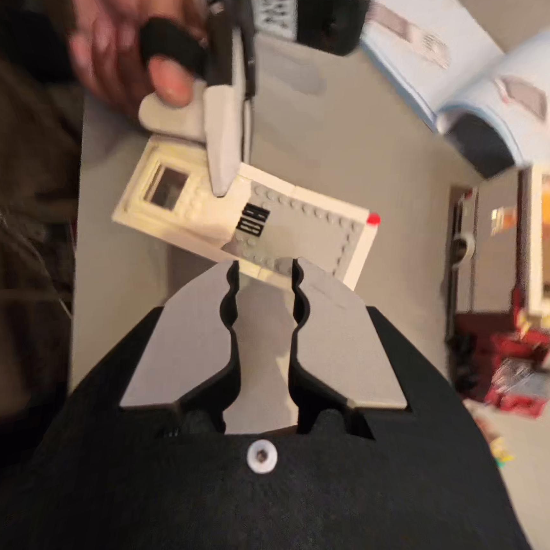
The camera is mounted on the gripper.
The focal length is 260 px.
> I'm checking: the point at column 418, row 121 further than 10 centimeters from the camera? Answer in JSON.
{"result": true}
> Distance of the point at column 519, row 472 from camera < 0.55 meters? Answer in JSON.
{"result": true}
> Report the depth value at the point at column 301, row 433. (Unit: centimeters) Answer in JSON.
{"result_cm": 20.3}
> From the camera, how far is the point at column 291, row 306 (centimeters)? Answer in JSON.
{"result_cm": 22.1}
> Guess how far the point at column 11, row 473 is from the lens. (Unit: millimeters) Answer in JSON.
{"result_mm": 176}
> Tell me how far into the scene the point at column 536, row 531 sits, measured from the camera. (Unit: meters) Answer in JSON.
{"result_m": 0.216}
